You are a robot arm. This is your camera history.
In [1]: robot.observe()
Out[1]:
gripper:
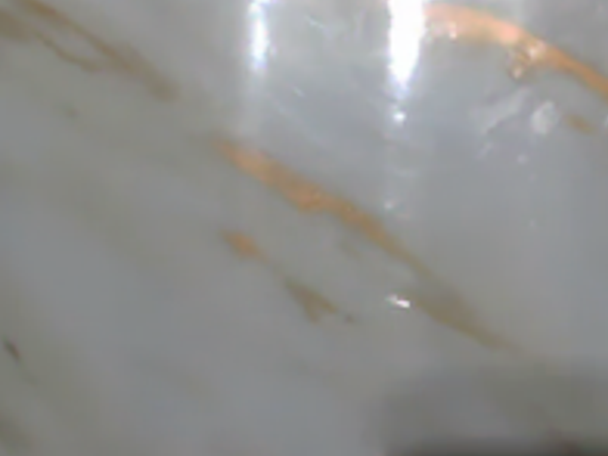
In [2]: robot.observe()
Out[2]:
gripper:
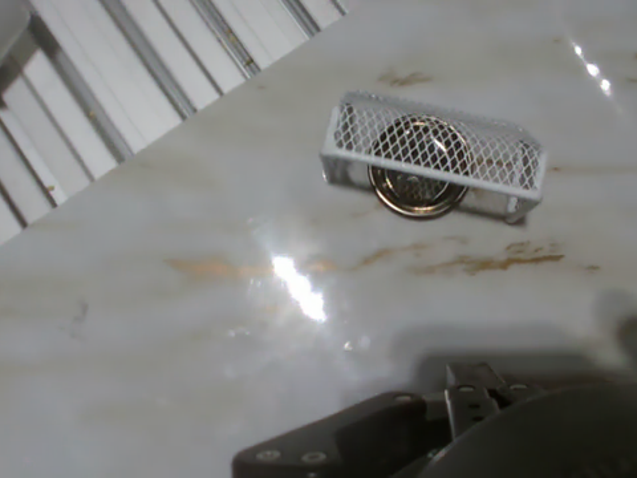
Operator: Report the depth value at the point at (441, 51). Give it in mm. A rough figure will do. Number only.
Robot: 366
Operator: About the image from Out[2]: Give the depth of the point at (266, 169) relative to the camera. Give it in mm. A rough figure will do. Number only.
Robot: 360
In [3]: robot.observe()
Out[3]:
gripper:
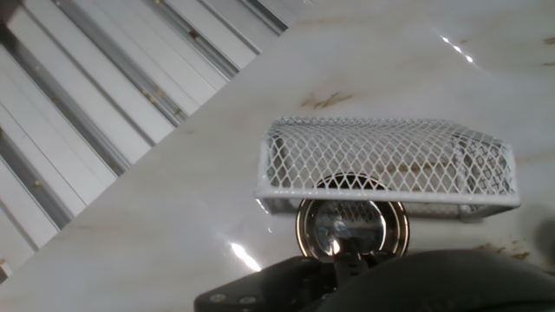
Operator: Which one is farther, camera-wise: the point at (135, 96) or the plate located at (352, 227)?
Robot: point at (135, 96)
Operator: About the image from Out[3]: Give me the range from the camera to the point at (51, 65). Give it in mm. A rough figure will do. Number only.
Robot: 262
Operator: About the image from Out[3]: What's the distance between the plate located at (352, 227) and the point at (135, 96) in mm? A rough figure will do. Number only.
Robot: 159
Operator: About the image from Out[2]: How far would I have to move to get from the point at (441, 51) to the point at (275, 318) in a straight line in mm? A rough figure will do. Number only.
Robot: 190
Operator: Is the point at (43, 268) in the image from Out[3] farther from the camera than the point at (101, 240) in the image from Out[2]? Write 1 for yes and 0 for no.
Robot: 0
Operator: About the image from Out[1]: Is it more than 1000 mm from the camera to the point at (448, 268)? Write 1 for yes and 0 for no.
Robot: 0
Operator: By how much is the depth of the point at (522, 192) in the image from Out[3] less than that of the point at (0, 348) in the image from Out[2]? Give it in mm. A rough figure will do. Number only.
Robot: 126
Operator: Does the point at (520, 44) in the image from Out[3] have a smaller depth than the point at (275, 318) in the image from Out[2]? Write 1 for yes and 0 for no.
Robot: 1
